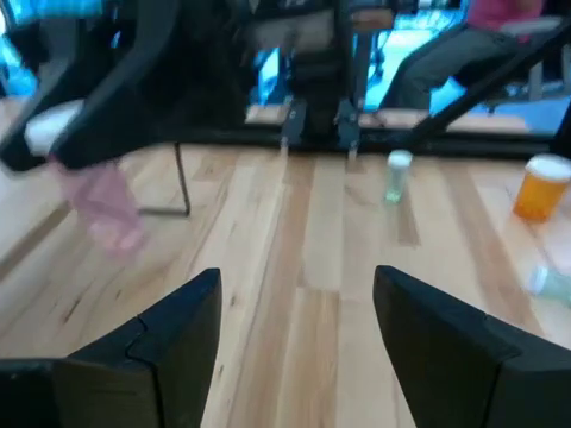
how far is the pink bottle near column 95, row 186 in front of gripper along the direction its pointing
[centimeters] 4.9cm
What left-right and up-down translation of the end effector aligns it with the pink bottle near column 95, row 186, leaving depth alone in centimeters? 7.5cm left / 1.6cm up
